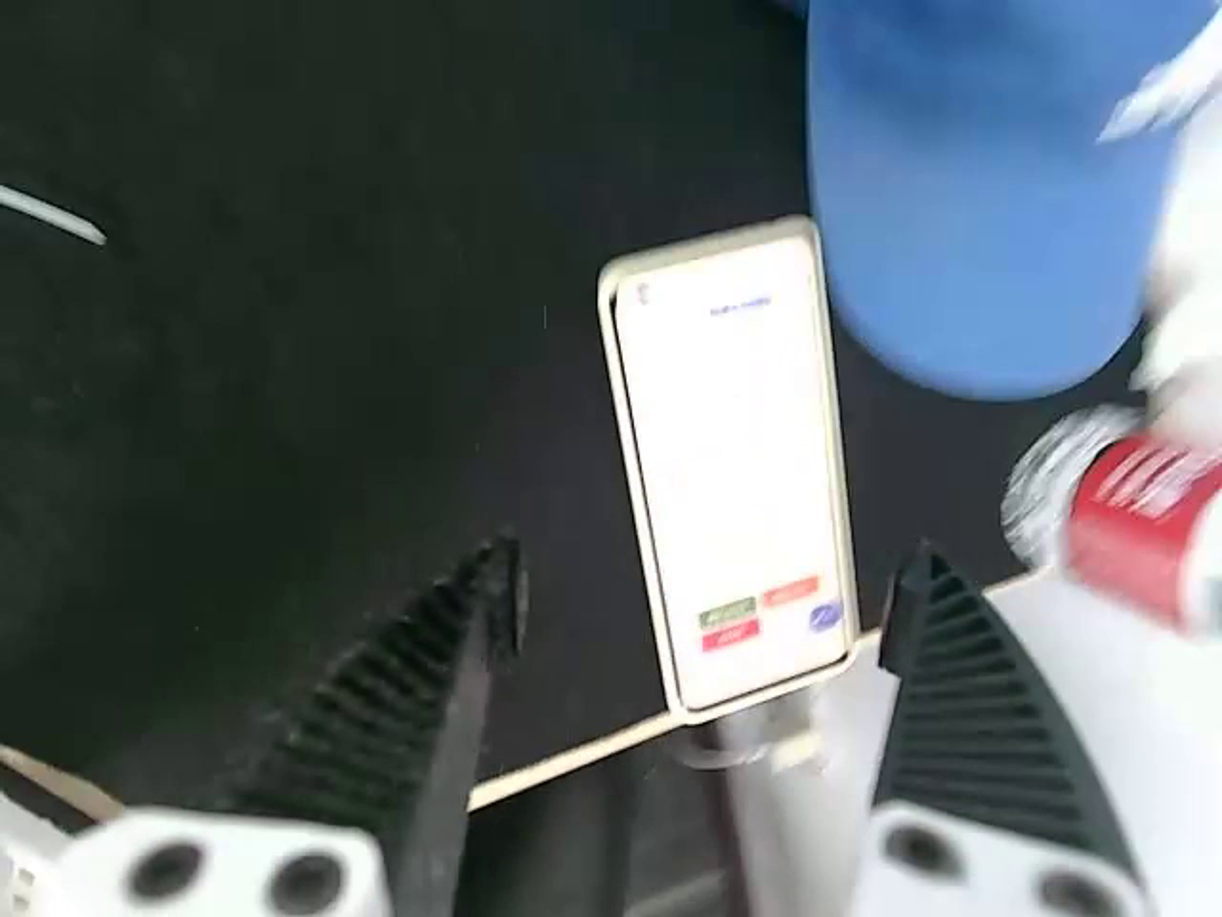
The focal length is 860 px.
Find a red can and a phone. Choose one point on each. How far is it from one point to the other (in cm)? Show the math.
Red can: at (1137, 526), depth ≈ 29.1 cm
Phone: at (736, 459), depth ≈ 30.5 cm
Offset in the image plane ≈ 13.3 cm
Depth offset = 30.5 − 29.1 = 1.4 cm
Total distance = √(offset in the image plane² + depth offset²) = √(13.3² + 1.4²) = 13.4 cm
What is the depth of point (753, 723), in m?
0.907
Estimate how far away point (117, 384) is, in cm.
24.2
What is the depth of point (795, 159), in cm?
28.9
